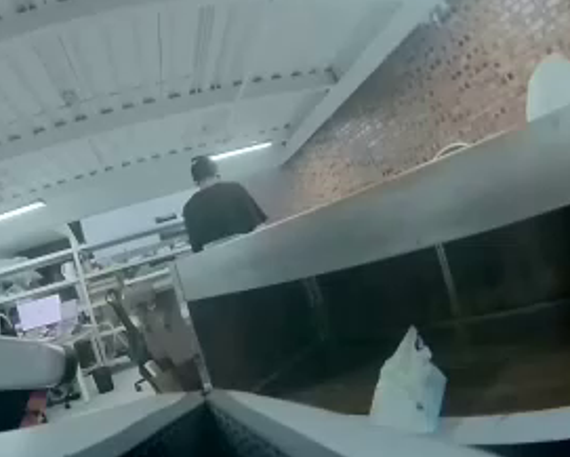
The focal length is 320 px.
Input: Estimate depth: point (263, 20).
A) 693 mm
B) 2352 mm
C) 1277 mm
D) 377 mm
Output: B
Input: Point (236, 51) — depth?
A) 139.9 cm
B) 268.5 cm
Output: B
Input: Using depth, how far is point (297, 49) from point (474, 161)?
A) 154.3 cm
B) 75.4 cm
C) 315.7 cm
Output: C
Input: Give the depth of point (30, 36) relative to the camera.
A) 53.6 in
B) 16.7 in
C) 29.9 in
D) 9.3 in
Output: A
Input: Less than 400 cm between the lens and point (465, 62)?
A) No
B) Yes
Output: B
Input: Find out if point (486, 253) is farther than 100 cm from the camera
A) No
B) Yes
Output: A
